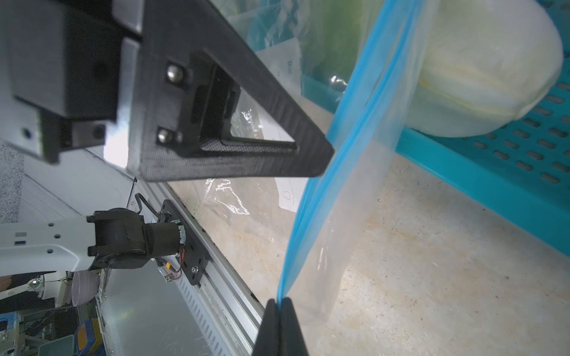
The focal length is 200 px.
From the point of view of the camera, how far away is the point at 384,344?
0.196 meters

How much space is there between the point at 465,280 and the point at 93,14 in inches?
10.37

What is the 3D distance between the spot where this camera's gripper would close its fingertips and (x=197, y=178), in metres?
0.065

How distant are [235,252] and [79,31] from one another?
0.310 metres

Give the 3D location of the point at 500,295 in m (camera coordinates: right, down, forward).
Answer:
(0.169, 0.078, 0.153)

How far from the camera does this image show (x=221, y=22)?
6.3cm

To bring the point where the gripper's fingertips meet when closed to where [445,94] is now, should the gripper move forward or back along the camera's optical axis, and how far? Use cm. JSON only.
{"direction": "forward", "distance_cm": 3.5}

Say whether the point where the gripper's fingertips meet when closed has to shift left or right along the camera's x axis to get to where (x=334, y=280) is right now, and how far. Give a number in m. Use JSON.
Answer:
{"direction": "right", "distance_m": 0.060}

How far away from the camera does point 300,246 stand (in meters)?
0.096

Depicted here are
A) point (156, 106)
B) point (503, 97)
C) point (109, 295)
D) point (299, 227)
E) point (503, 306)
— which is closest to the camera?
point (156, 106)

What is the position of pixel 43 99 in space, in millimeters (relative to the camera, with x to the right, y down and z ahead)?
(-69, -24, 58)

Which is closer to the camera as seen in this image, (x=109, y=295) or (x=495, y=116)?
(x=495, y=116)

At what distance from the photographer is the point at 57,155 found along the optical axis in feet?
0.212

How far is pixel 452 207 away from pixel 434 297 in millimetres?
76

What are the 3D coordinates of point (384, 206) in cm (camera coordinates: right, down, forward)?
(10.6, 1.9, 20.4)

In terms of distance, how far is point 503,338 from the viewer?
0.494ft

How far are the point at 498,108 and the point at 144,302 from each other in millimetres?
658

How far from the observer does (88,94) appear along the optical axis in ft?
0.205

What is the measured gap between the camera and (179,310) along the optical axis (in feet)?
1.290

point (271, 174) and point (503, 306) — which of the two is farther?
point (503, 306)

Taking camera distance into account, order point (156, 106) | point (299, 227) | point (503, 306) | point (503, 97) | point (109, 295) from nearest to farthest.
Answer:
point (156, 106) < point (299, 227) < point (503, 97) < point (503, 306) < point (109, 295)

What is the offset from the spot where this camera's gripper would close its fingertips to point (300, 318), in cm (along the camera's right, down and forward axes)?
(2.4, 10.2, 15.2)

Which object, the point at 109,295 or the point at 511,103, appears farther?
the point at 109,295

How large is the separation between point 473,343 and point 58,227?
468 millimetres

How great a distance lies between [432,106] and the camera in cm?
13.9

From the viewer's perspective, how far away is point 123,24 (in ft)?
0.201

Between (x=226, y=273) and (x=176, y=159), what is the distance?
0.296 metres
